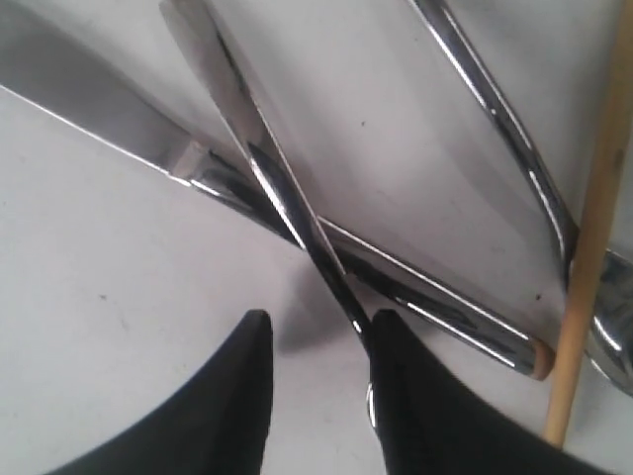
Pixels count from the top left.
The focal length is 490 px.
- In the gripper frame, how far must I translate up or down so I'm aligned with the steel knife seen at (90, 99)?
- Measured in the wrist cam image, the steel knife seen at (90, 99)'s vertical distance from the end effector's aim line is 5.6 cm up.
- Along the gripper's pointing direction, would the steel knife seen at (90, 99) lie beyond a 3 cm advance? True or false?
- False.
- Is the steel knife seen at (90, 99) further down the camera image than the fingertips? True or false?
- False.
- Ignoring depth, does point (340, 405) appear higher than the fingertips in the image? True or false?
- False.
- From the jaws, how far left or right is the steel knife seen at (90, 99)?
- The side-to-side move that centers the gripper on the steel knife seen at (90, 99) is 5.6 cm left.
